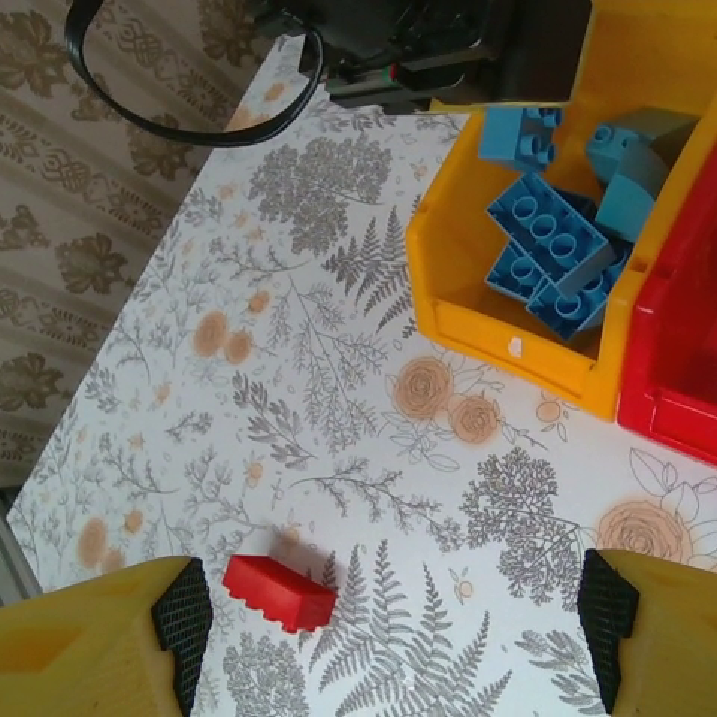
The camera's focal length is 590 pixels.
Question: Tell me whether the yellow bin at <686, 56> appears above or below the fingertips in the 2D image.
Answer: Above.

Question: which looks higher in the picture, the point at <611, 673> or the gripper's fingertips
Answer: The gripper's fingertips.

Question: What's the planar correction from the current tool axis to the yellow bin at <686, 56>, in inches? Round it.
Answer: Right 6 in; up 3 in.

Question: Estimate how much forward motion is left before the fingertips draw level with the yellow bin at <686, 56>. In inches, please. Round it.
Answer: 9 in.

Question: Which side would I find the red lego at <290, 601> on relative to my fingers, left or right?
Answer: Left.

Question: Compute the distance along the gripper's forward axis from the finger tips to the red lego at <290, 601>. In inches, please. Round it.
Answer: 7 in.

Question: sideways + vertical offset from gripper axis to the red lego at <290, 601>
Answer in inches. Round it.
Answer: Left 2 in; down 7 in.

